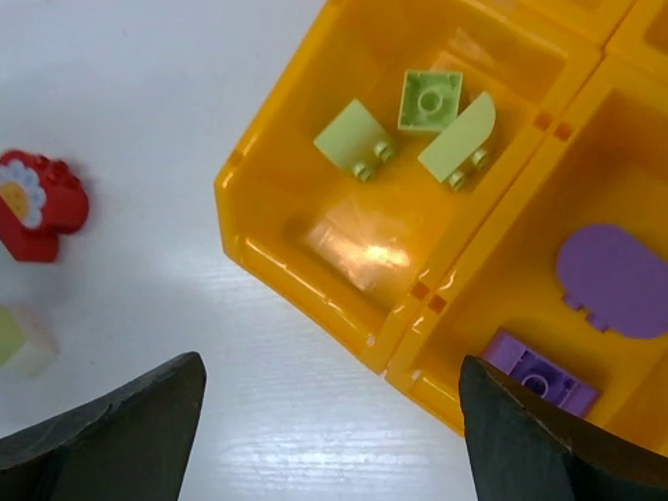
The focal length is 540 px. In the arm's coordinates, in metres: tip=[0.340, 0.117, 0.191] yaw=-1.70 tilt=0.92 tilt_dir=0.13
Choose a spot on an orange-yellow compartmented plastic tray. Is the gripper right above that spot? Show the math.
Orange-yellow compartmented plastic tray: at (351, 249)
Going straight down, the gripper lands at: (409, 343)
Gap right in the image ≈ -0.051 m
Gap up in the image ≈ 0.051 m
Image right, in the arm's axes = (cos(yaw), sin(yaw)) = (cos(-1.70), sin(-1.70)) = (-0.129, -0.992)
Image up, in the arm's axes = (-sin(yaw), cos(yaw)) = (0.992, -0.129)
Move = gap right · image right + gap up · image up = -0.051 · (-0.129, -0.992) + 0.051 · (0.992, -0.129) = (0.057, 0.044) m
New position = tip + move = (0.340, 0.117) + (0.057, 0.044) = (0.397, 0.161) m
Distance to move = √(0.057² + 0.044²) = 0.072 m
Lined up (within 0.02 m)? 0.072 ≥ 0.02, so no
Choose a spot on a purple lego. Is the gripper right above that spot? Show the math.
Purple lego: at (632, 293)
Going straight down, the gripper lands at: (409, 343)
Gap right in the image ≈ 0.098 m
Gap up in the image ≈ 0.024 m
Image right, in the arm's axes = (cos(yaw), sin(yaw)) = (cos(-1.70), sin(-1.70)) = (-0.129, -0.992)
Image up, in the arm's axes = (-sin(yaw), cos(yaw)) = (0.992, -0.129)
Move = gap right · image right + gap up · image up = 0.098 · (-0.129, -0.992) + 0.024 · (0.992, -0.129) = (0.011, -0.100) m
New position = tip + move = (0.340, 0.117) + (0.011, -0.100) = (0.351, 0.017) m
Distance to move = √(0.011² + (-0.100)²) = 0.101 m
Lined up (within 0.02 m)? 0.101 ≥ 0.02, so no
